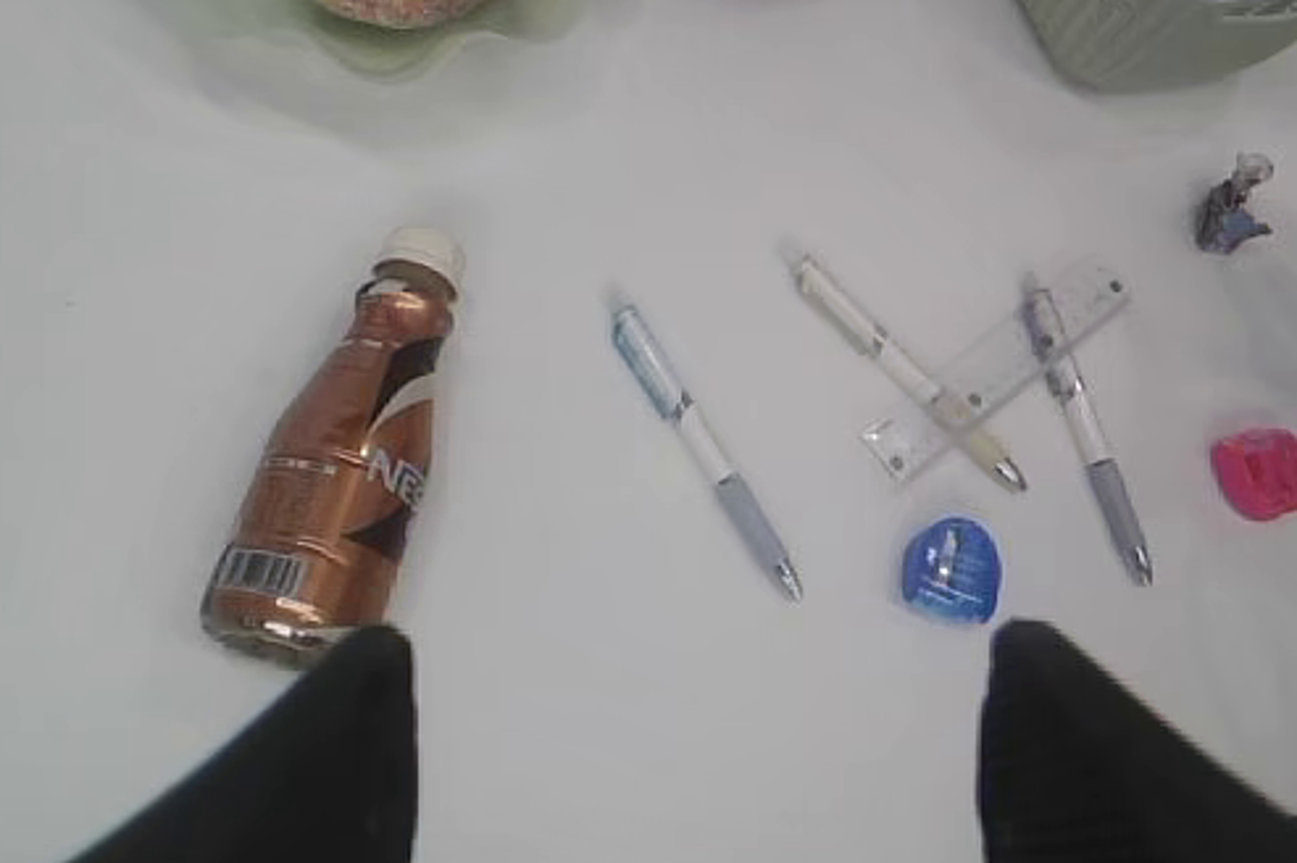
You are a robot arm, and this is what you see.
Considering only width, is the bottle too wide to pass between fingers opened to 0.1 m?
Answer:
no
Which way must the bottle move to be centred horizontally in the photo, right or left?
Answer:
right
